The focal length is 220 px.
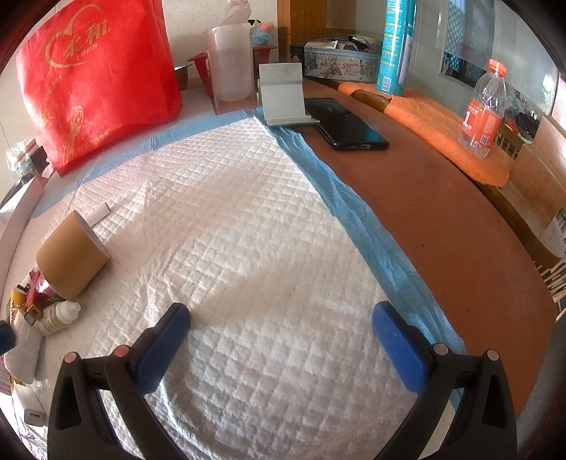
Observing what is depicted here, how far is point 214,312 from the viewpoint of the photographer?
11.1cm

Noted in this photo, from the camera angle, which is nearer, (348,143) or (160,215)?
(160,215)

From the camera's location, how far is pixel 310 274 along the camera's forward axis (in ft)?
0.41

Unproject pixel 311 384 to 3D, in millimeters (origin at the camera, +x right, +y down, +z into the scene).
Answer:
(15, 70, 88)

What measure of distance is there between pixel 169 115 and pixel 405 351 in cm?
38.1

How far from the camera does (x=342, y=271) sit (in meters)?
0.12

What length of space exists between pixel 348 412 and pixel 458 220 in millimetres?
174

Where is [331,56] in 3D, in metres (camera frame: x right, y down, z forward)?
(0.118, -0.425, 0.364)

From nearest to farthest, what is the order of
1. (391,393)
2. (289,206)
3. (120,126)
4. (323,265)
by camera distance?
(391,393) < (323,265) < (289,206) < (120,126)

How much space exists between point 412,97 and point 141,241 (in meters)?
0.56

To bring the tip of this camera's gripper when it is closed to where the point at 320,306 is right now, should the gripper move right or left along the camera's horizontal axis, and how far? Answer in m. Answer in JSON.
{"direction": "right", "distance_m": 0.020}

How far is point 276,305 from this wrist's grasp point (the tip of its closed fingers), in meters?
0.02

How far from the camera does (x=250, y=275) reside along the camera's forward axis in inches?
4.89

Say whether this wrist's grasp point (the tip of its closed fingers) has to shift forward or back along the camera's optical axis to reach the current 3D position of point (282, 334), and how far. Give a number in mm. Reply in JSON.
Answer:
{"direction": "back", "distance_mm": 25}

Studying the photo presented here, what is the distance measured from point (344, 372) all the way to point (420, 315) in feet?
0.18

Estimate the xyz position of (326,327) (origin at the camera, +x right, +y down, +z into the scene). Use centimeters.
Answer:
(2.3, 4.6, 10.5)

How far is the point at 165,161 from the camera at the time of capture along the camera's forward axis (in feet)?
0.68

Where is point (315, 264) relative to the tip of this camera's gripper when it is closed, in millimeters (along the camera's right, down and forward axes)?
(19, -21, -2)

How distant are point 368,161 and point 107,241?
0.827 ft

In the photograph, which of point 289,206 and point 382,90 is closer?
point 289,206

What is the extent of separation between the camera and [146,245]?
138mm

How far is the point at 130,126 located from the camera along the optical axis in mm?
240

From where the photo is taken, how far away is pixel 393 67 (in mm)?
300

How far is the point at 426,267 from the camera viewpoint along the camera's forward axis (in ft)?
0.40

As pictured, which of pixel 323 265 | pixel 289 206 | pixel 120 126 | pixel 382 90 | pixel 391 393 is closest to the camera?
pixel 391 393

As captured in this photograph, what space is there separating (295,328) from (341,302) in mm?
29

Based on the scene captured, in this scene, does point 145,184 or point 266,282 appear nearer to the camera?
point 266,282
